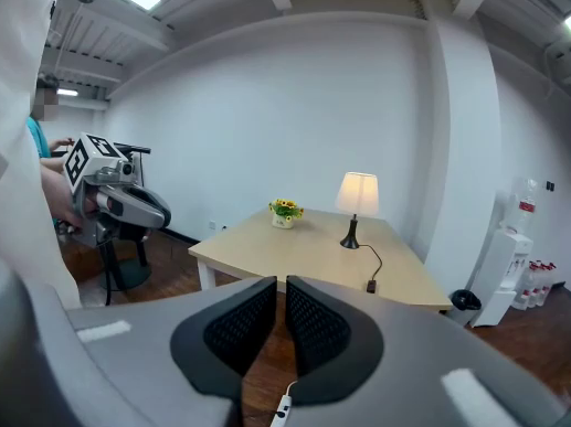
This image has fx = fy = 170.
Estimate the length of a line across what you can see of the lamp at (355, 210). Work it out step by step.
Real size: about 15.9 cm
Edges: (340, 210), (377, 210)
Apparent size = 377 - 340 = 37 px
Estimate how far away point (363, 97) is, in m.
1.16
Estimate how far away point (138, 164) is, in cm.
217.7
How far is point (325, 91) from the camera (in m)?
1.24
